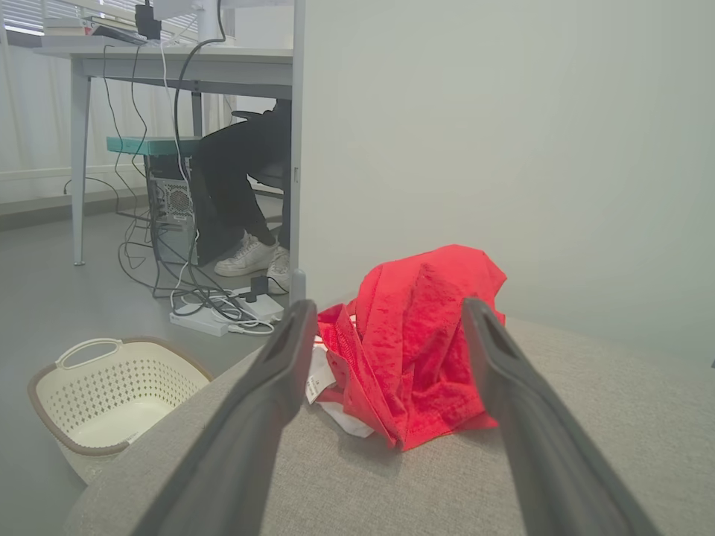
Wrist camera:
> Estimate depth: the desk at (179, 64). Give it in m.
~0.99 meters
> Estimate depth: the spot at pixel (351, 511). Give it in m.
~0.23 meters
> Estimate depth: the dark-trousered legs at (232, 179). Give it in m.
~1.61 meters
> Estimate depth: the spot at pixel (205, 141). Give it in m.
~1.39 meters
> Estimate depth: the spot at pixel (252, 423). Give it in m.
~0.07 meters
